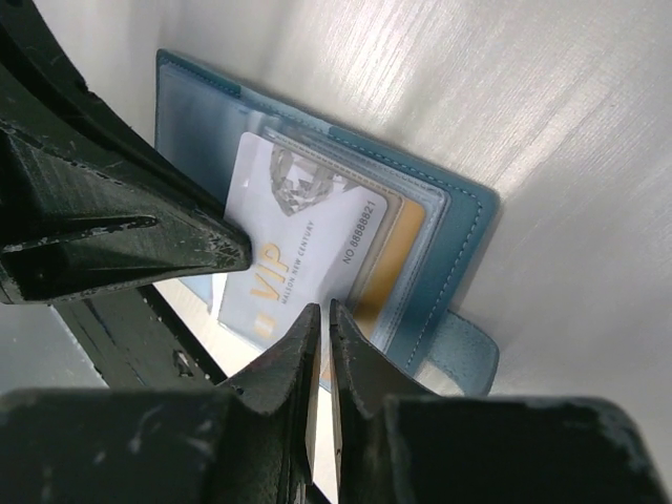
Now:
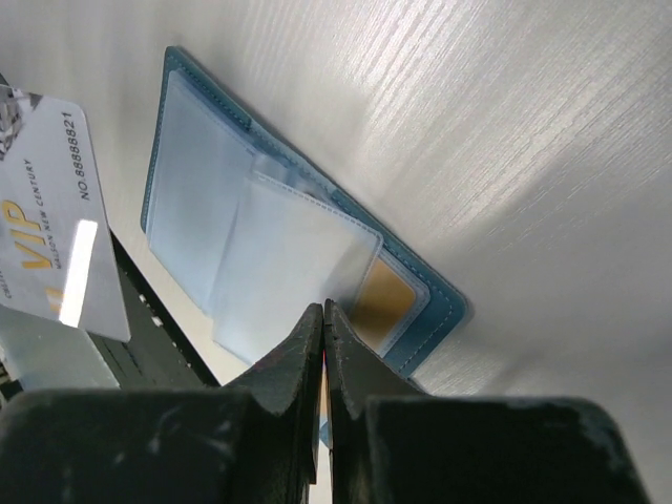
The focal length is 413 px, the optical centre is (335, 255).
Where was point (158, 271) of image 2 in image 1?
hidden
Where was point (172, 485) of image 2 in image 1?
on the gripper
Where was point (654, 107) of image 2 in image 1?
out of view
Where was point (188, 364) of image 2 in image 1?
[159, 319]
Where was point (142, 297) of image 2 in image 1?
hidden
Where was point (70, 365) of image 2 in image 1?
[46, 362]
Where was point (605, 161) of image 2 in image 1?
out of view
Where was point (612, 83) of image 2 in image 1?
out of view
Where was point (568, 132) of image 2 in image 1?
out of view
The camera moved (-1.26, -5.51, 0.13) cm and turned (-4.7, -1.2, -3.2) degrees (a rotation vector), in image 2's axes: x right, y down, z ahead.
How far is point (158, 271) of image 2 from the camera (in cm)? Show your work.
In image 1: hidden, so can't triangulate
Estimated depth: about 24.3 cm
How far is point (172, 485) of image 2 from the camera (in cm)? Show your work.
In image 1: it moves with the camera, so can't triangulate
Estimated depth: about 2.9 cm
